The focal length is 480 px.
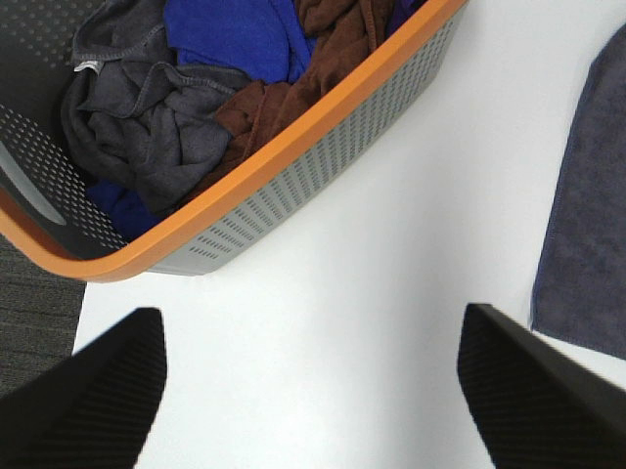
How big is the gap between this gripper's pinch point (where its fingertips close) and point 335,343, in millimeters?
321

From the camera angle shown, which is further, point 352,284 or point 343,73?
point 352,284

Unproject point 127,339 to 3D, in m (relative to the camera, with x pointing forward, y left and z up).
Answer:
(0.098, 0.037, -0.026)

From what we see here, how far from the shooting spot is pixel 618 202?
0.434 metres

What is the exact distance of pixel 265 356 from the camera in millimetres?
433

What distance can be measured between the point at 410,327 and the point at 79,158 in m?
0.328

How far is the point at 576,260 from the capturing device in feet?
1.396

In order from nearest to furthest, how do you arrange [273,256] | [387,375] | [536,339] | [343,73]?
[536,339] → [343,73] → [387,375] → [273,256]

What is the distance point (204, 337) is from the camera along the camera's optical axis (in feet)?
1.449

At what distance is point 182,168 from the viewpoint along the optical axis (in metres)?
0.391

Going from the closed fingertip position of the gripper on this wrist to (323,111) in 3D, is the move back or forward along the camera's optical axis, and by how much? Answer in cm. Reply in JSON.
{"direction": "forward", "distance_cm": 14.9}

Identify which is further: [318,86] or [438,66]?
[438,66]

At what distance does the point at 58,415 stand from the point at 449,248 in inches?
15.82

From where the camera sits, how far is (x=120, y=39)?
445 millimetres

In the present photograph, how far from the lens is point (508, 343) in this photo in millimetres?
97

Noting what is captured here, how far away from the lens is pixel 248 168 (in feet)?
0.871

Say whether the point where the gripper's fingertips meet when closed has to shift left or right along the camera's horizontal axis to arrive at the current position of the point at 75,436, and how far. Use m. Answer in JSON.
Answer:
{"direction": "left", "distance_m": 0.038}

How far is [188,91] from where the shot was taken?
41.9cm

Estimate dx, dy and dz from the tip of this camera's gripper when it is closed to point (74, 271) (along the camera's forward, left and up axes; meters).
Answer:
(0.139, 0.126, 0.001)

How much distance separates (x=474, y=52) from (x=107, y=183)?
1.210 ft

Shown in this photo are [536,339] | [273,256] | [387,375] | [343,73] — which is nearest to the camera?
[536,339]

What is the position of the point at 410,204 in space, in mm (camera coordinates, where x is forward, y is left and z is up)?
(452, -93, 8)

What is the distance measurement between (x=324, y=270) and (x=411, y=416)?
0.472 ft

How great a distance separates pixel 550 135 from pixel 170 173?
1.131ft

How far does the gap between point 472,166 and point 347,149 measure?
0.454 feet

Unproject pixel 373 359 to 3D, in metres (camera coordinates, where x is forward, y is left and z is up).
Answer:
(0.424, -0.054, -0.128)

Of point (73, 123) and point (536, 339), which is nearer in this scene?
point (536, 339)
